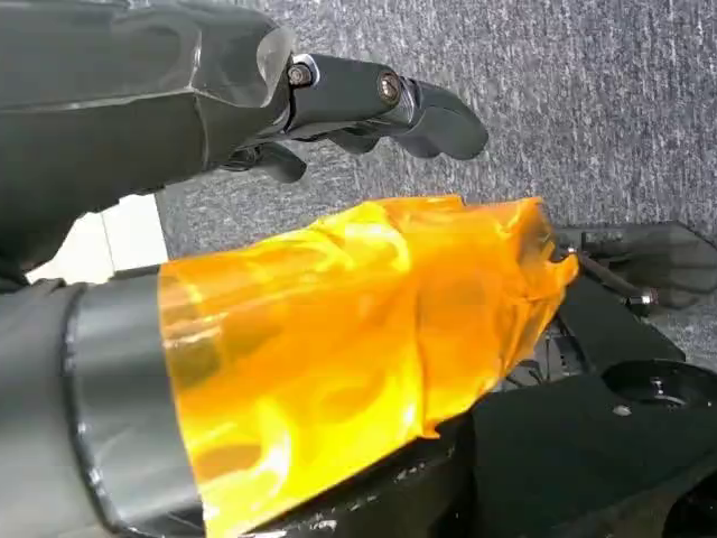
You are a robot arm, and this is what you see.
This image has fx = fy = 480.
Give the 3D distance separating the spot at pixel column 608, row 225 and the spot at pixel column 651, row 388.
A: 35.7cm
B: 55.2cm
A
Which one is more in the foreground, the spot at pixel column 573, row 195 or the spot at pixel column 697, row 473?
A: the spot at pixel column 573, row 195
B: the spot at pixel column 697, row 473
B
At what distance from the camera does the spot at pixel column 651, row 388 appear?
A: 22.3cm
B: 15.2cm
C: 32.9cm
A
Give the 3D distance separating the spot at pixel column 697, row 473 and the spot at pixel column 199, row 196.
A: 147.9cm
B: 93.3cm
C: 371.4cm
D: 234.4cm
B
Given the spot at pixel column 529, row 400 and the spot at pixel column 199, row 196, return the one closer to the camera.
A: the spot at pixel column 529, row 400
B: the spot at pixel column 199, row 196
A
